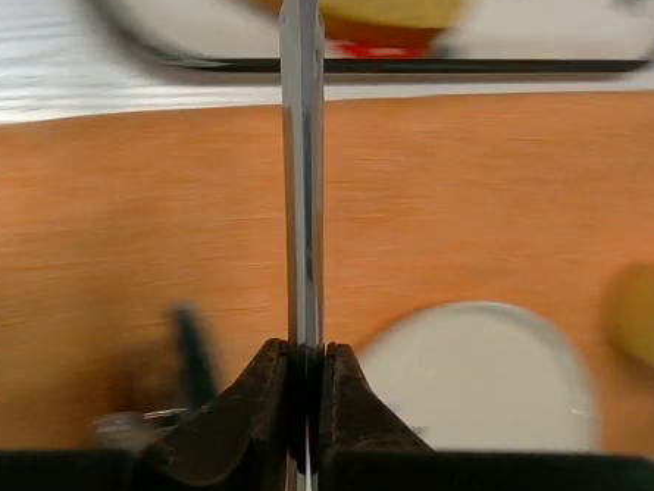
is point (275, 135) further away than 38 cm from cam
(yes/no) no
